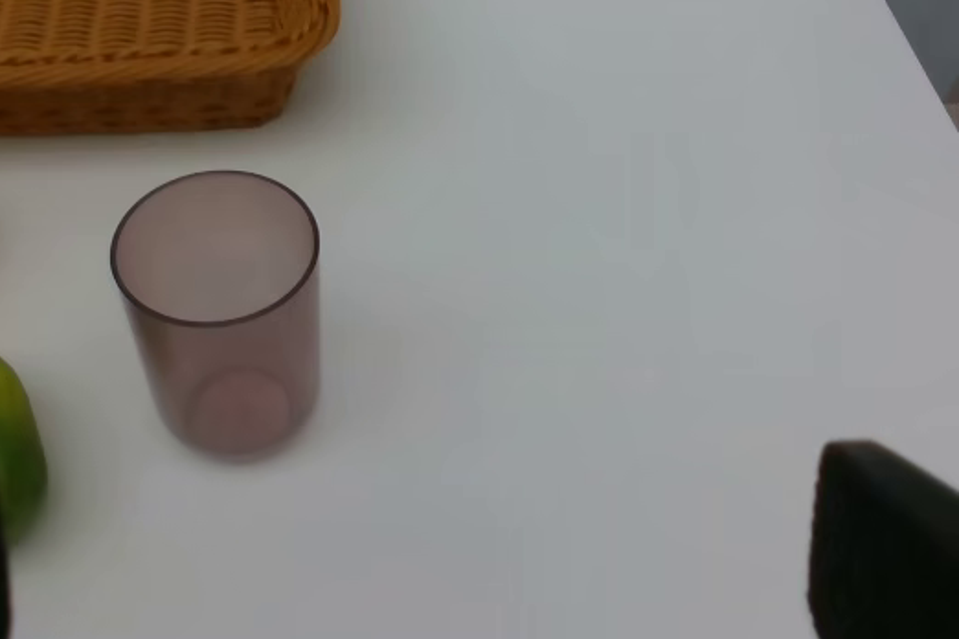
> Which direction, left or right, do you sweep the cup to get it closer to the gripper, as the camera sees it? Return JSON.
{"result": "right"}
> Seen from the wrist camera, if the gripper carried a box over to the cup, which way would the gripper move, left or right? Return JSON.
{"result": "left"}
